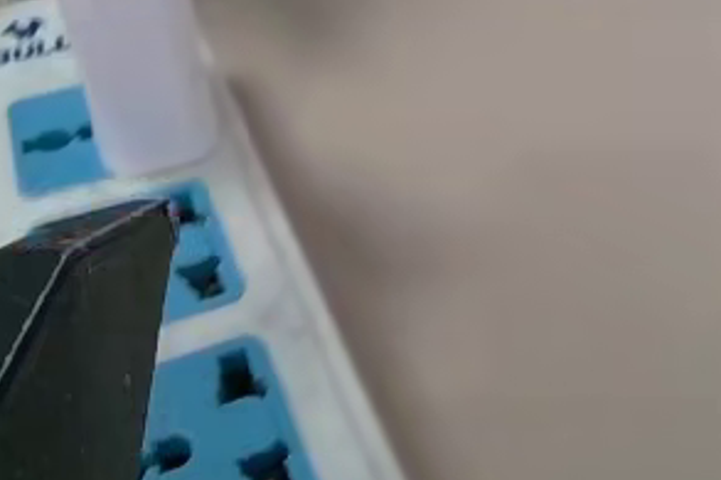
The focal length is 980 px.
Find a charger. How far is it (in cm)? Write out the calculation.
Position in the image: (121, 28)
Edge pixels: (67, 37), (193, 5)
Span in pixels = sqrt((193 - 67)**2 + (37 - 5)**2) = 130 px
Actual span ~ 2.4 cm
Depth = focal length * actual span / span in pixels = 980 * 2.4 / 130 = 18.1 cm
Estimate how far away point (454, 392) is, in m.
0.18
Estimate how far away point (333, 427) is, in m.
0.16
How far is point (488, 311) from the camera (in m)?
0.20
